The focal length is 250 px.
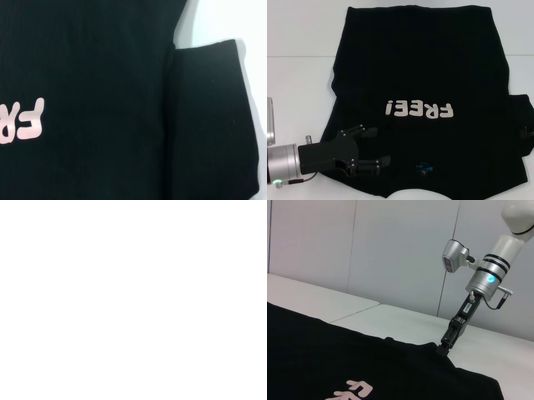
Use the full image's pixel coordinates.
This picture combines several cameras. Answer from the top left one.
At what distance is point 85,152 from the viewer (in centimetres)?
25.2

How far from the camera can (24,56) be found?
1.069 feet

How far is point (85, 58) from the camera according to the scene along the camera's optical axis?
286 mm

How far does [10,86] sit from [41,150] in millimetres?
104

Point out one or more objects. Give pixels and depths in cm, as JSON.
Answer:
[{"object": "folded-in sleeve", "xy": [208, 125], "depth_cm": 21.1}]

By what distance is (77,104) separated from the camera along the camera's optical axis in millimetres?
273

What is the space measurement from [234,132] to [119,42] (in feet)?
0.484

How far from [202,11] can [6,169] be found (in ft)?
0.875

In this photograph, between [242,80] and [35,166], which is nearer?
[242,80]

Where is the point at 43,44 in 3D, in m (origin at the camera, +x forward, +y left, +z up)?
(0.318, 0.116, 0.070)

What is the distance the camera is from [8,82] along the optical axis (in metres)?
0.326

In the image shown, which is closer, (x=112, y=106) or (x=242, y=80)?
(x=242, y=80)

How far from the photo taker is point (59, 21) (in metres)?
0.318

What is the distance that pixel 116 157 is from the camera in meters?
0.236

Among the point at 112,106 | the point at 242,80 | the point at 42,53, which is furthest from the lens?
the point at 42,53

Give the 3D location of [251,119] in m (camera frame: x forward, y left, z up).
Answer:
(0.200, -0.091, -0.015)

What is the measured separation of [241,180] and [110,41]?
186 millimetres

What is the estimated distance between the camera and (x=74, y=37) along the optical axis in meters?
0.301
